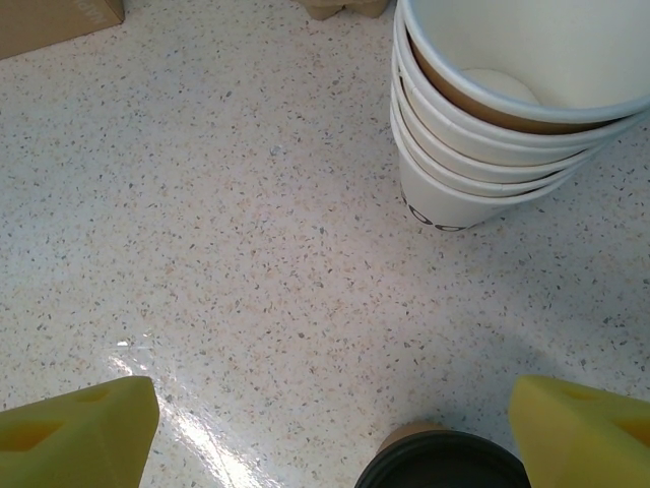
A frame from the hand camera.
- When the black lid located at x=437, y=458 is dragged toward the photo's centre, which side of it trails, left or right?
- Right.
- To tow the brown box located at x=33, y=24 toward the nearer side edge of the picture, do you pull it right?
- No.
